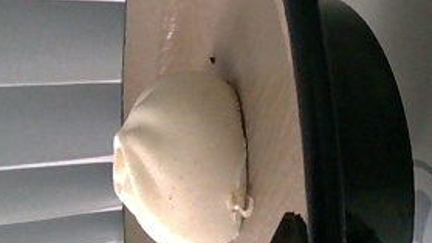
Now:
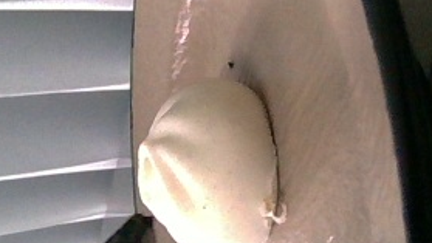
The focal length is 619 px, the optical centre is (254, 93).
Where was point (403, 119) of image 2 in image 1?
moved
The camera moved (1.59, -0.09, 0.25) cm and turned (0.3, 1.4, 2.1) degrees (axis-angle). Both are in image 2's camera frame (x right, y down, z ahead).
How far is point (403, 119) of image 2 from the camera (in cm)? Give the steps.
Same point in image 1: it moved, so can't triangulate
Estimated depth ≈ 8.0 cm
